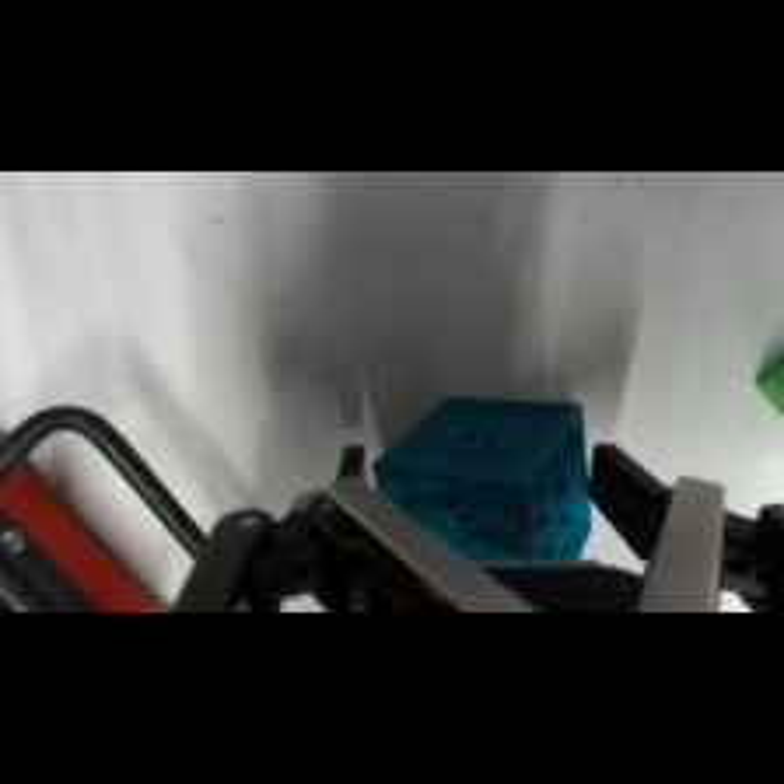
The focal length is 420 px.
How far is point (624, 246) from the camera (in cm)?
16.3
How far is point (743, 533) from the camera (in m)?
0.101
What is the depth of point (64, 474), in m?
0.180
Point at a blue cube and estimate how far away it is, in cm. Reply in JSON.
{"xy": [495, 481], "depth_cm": 12.6}
